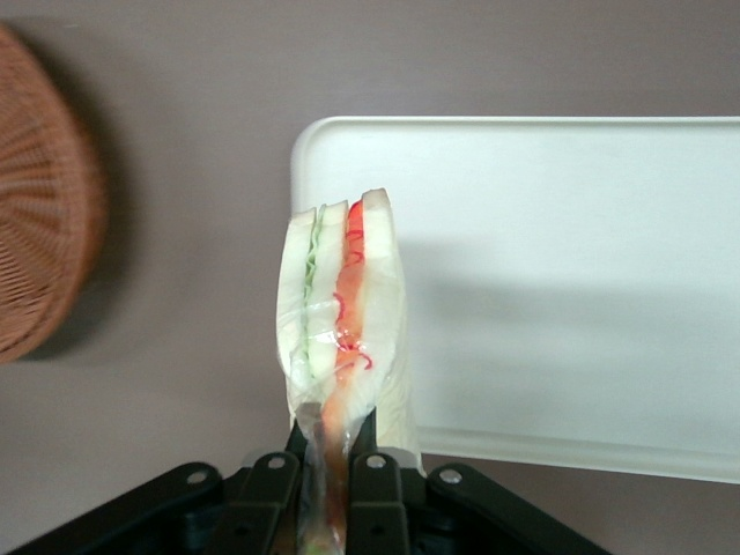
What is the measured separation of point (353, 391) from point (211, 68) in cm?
30.9

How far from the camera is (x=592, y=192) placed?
31.9 cm

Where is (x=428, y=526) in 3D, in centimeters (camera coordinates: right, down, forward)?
(1.3, 5.8, 10.7)

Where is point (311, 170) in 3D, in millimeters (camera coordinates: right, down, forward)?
(-47, -87, 345)

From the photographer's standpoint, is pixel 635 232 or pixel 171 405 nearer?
pixel 635 232

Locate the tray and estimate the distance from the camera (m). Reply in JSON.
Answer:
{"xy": [578, 278], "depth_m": 0.332}

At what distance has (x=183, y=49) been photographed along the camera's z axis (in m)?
0.34

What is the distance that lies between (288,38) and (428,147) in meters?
0.13

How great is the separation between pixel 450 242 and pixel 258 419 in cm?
23.0

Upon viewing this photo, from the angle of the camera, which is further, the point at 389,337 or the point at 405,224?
the point at 405,224

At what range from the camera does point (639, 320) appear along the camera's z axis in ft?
1.09

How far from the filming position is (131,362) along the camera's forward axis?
408 millimetres

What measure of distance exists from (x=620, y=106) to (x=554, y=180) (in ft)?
0.21

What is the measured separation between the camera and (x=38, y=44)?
35.7cm

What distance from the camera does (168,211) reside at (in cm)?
37.1

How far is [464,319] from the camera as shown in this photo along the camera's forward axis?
352 mm

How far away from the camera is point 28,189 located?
372 millimetres

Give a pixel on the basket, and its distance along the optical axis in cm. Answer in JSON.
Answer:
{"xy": [46, 208], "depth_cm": 37.1}

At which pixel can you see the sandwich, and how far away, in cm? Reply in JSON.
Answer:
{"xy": [340, 312], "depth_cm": 14.8}

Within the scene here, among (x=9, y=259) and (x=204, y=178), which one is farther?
(x=9, y=259)
